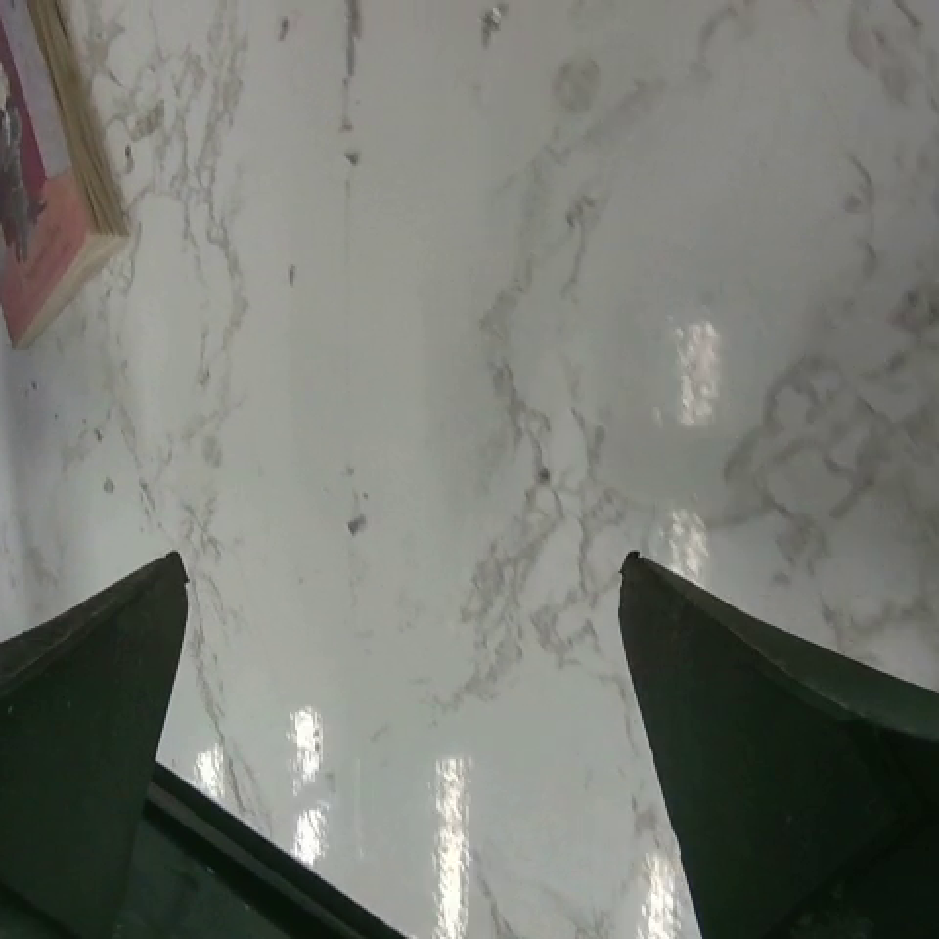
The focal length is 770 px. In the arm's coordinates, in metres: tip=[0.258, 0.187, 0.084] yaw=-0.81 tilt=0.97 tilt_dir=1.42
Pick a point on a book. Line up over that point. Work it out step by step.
Book: at (44, 184)
Spot straight below the gripper: (587, 517)
Offset right in the image ≈ -0.267 m
Offset up in the image ≈ 0.119 m
Image right, in the arm's axes = (cos(yaw), sin(yaw)) = (cos(-0.81), sin(-0.81)) = (0.689, -0.724)
Image up, in the arm's axes = (-sin(yaw), cos(yaw)) = (0.724, 0.689)
Move = offset right · image right + offset up · image up = -0.267 · (0.689, -0.724) + 0.119 · (0.724, 0.689) = (-0.098, 0.275) m
Goal = tip + move = (0.258, 0.187) + (-0.098, 0.275) = (0.160, 0.462) m
Length of the move = √((-0.098)² + 0.275²) = 0.292 m
Lined up before the move (within 0.02 m)? 0.292 ≥ 0.02, so no
